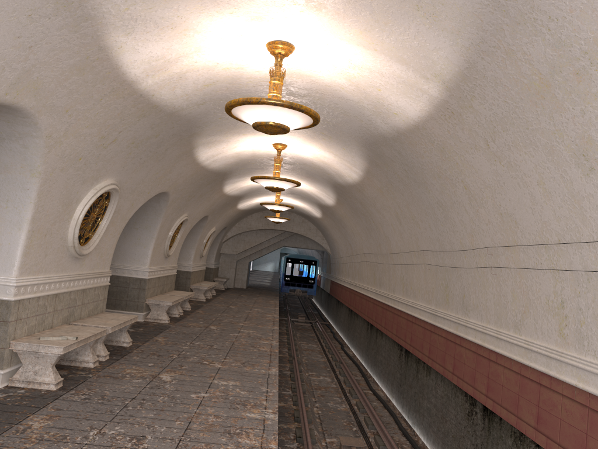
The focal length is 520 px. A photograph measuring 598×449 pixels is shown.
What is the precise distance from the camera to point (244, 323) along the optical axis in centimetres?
1333

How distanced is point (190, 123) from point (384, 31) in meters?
3.98

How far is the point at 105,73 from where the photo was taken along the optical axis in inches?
202

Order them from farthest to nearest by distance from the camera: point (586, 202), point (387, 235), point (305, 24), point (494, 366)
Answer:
point (387, 235)
point (494, 366)
point (305, 24)
point (586, 202)

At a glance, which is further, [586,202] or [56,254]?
[56,254]

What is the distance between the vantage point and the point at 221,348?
9.55 metres

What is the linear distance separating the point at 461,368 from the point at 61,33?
242 inches

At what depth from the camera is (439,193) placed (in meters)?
7.05

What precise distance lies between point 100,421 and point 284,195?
1390 centimetres

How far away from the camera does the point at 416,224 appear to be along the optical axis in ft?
28.9

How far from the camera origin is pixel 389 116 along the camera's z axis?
6425mm

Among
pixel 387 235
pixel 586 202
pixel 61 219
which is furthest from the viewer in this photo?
pixel 387 235

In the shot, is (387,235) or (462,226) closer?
(462,226)

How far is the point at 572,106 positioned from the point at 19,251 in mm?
5708

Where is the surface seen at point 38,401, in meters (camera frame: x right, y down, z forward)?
(-2.75, 1.87, 5.46)

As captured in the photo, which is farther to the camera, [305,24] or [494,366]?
[494,366]

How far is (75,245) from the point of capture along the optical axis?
7202mm

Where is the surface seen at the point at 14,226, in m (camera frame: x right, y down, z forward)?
(-3.23, 0.02, 5.89)

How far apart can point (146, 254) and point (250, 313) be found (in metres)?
4.91

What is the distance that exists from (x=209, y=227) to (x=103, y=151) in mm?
11910

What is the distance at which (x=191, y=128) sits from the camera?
317 inches

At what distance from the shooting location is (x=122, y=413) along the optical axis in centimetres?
538

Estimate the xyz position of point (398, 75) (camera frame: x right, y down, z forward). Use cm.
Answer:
(101, -152, 527)
